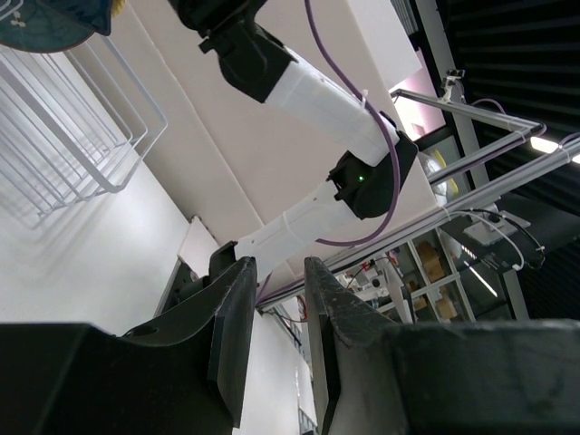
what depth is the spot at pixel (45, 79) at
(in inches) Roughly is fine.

22

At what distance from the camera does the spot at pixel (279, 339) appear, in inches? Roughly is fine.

40

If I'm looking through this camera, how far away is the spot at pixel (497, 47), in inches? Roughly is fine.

110

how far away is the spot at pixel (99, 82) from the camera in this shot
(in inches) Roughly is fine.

28

